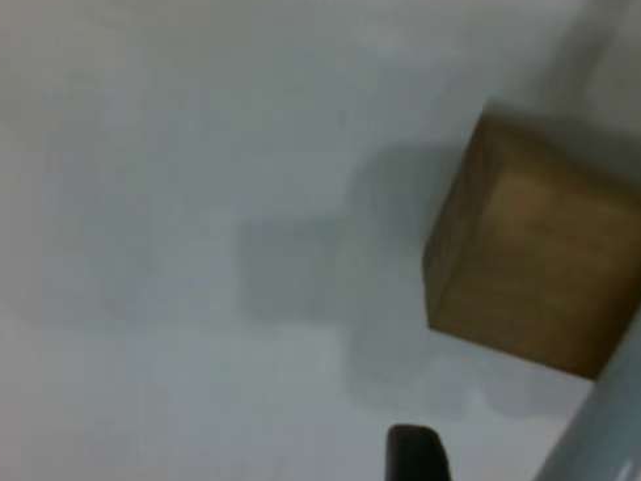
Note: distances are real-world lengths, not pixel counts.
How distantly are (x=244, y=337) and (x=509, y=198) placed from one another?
9.8 centimetres

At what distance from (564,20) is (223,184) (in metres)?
0.09

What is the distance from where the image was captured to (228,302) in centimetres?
21.2

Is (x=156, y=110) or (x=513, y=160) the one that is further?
(x=156, y=110)

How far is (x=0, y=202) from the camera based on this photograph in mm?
207

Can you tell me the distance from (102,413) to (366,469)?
0.08 metres

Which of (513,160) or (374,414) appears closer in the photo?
(513,160)

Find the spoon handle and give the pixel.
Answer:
(615, 455)

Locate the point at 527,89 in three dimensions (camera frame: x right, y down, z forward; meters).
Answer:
(0.046, -0.034, 0.183)

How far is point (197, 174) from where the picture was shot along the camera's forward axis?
0.654 feet

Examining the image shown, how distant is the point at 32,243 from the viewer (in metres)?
0.21

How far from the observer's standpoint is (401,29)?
0.597ft

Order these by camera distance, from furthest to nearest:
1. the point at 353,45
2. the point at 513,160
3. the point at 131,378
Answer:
the point at 131,378 > the point at 353,45 > the point at 513,160

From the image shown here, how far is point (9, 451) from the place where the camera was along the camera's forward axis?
0.780ft

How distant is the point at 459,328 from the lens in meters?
0.15

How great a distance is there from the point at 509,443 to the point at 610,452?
3.71 inches

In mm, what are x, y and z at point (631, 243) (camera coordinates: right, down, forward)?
(52, 1, 138)

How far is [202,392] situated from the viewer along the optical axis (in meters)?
0.22
